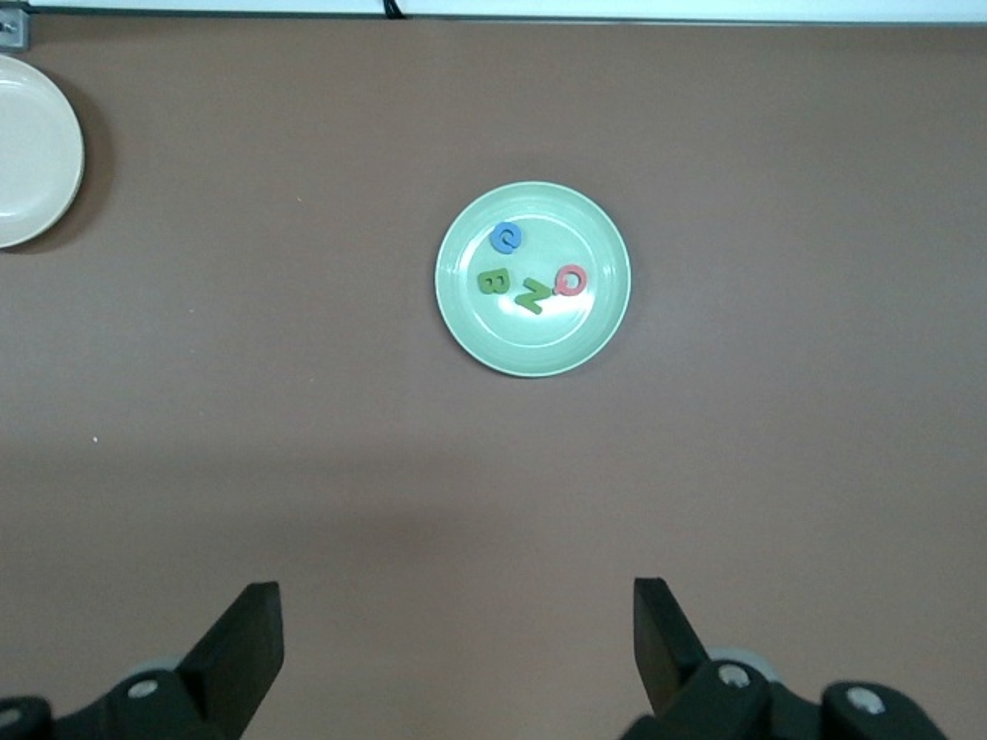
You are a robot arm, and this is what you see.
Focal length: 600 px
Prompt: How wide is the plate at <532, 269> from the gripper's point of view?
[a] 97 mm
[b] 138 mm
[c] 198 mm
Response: [c]

